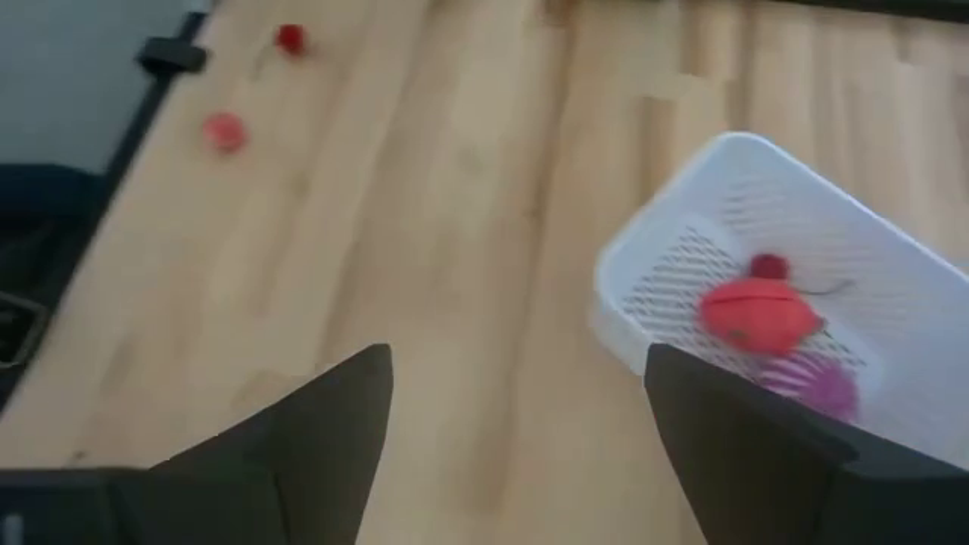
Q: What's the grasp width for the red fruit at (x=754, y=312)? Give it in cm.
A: 4.9
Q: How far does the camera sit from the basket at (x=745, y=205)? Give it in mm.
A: 333
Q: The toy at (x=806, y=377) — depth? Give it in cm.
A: 28.1
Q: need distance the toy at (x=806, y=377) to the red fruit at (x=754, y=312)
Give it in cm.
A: 4.5
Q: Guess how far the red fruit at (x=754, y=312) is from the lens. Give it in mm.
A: 295
